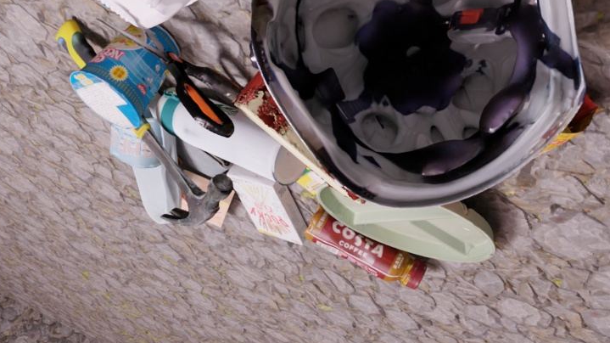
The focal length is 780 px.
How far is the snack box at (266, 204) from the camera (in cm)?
117.4
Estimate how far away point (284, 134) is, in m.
0.779
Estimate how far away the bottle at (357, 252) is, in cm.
109.6
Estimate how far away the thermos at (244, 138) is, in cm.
97.8
